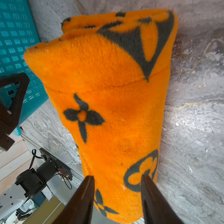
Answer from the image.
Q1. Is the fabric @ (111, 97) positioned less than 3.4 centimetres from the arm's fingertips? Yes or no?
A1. no

